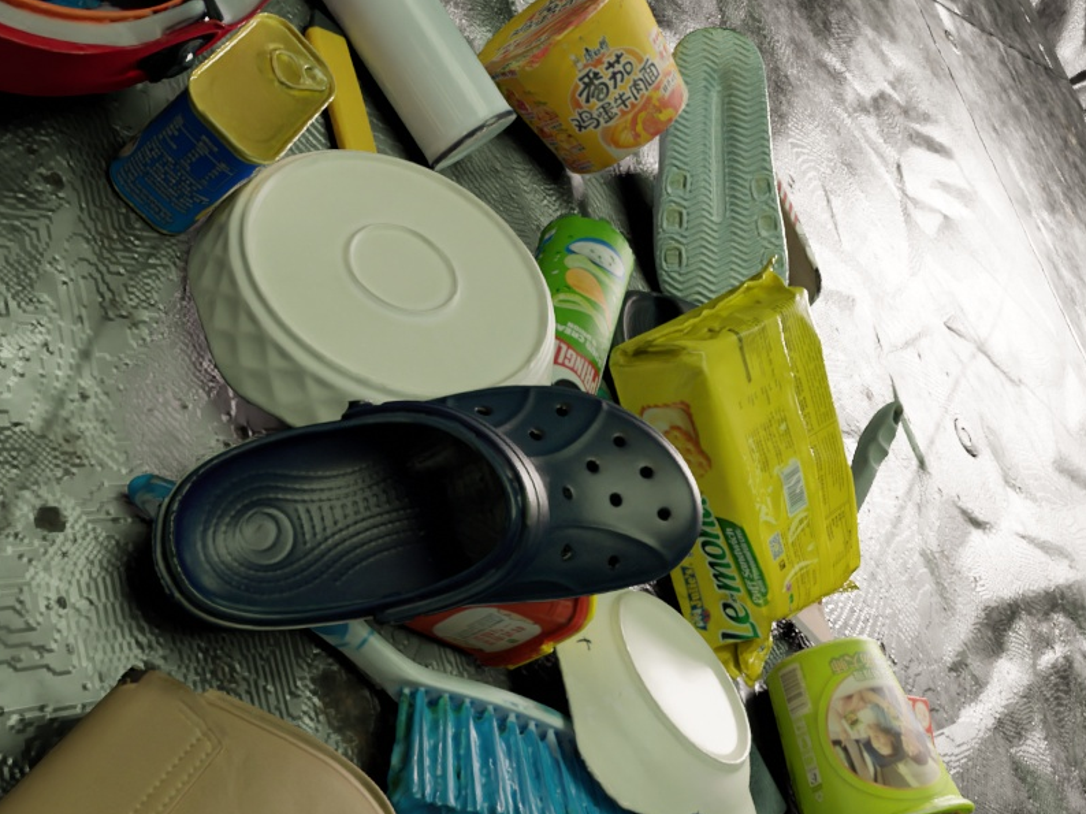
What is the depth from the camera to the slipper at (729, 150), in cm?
100.1
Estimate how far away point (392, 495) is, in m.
0.508
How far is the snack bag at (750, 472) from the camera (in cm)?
81.9
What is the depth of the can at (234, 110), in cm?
64.9
